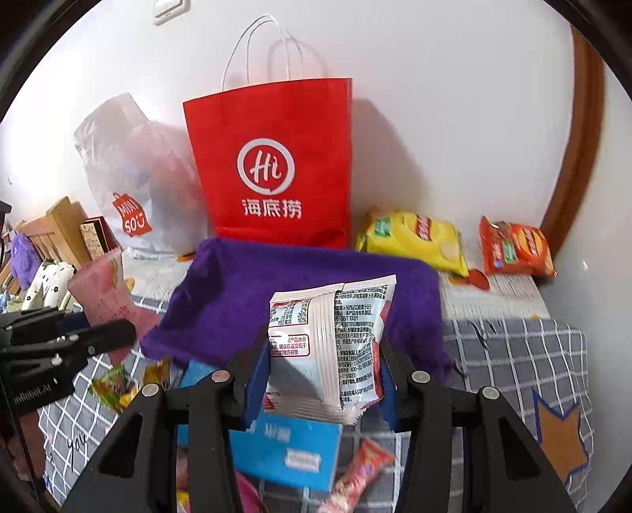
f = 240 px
Query: Find the distance between the blue box at (288, 450) and the red paper bag at (276, 166). [cm]
Result: about 32.2 centimetres
Query: Camera-to-blue box at (288, 450) range? [cm]
Result: about 14.9 centimetres
Query: What is the distance between the camera and pixel (417, 388)? [cm]
Result: about 7.1 centimetres
Query: distance from camera to the purple cloth at (245, 292)? [cm]
Result: about 34.5 centimetres
Query: The white printed snack packet at (336, 339) or the red paper bag at (276, 166): which one is farther away from the camera?
Result: the red paper bag
Query: How far does the orange crisp bag at (513, 248) lie from the point of view of this shot? [cm]
Result: about 35.2 centimetres
Query: Which one's nearer, the yellow crisp bag at (415, 240) or pixel (200, 123)?
Result: pixel (200, 123)
Query: Pixel (280, 83) is how far from the camera? [cm]
Result: about 22.3 centimetres
